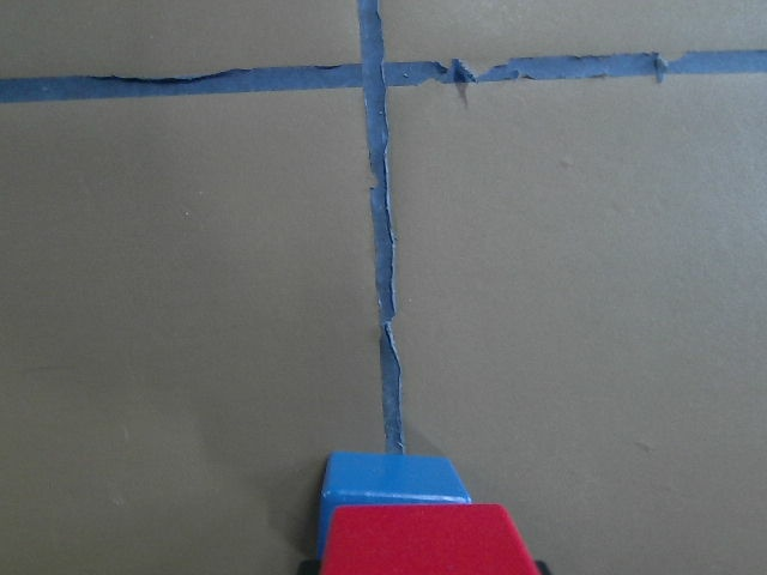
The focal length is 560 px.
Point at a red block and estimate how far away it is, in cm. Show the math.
Position in the image: (376, 539)
Endpoints: (328, 539), (521, 539)
Size in the image = 521 - 328 = 193 px
Real size ~ 4.9 cm
Distance from the camera = focal length * real size / size in the image = 560 * 4.9 / 193 = 14.2 cm
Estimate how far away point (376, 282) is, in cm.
23.5
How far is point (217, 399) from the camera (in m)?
0.230
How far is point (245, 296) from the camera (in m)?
0.231
